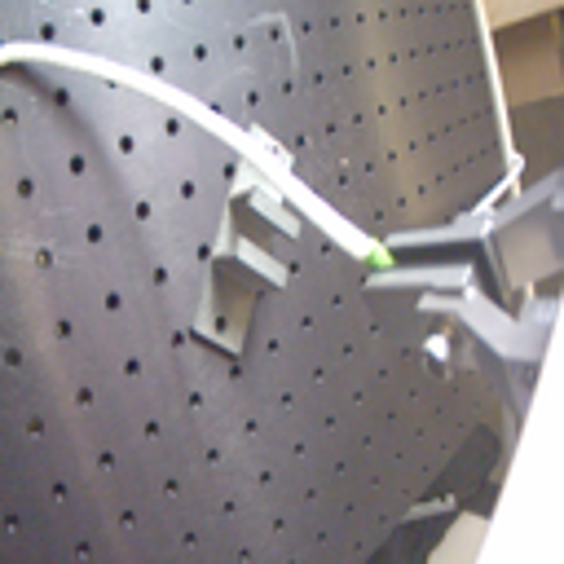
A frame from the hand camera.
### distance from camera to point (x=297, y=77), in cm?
26.3

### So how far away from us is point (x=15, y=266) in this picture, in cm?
17.6

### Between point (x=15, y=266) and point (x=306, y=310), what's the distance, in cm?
15.7

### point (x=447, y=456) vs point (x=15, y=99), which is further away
point (x=447, y=456)

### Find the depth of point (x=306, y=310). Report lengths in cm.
26.6

